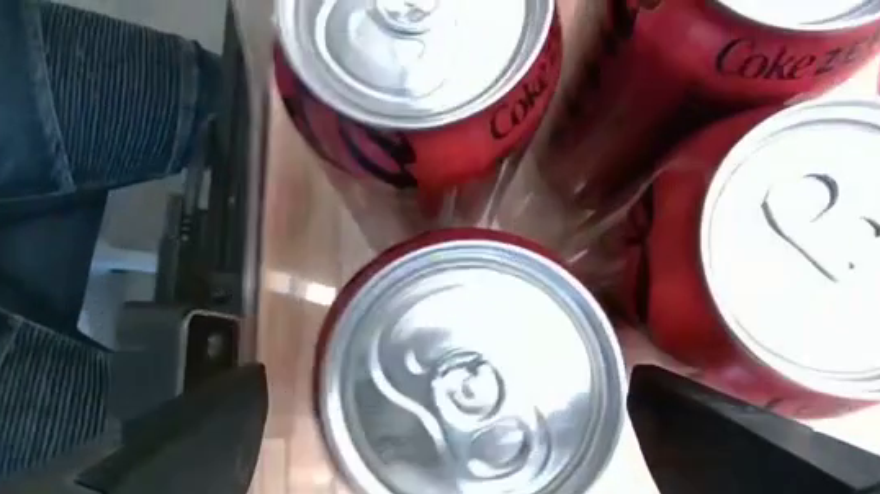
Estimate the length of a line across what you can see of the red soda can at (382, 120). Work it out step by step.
True size ≈ 5.2 cm
Edges: (293, 120), (540, 120)
Size in pixels = 540 − 293 = 247 px
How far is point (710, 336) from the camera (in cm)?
9.6
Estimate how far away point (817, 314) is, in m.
0.090
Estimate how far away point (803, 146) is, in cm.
9.3
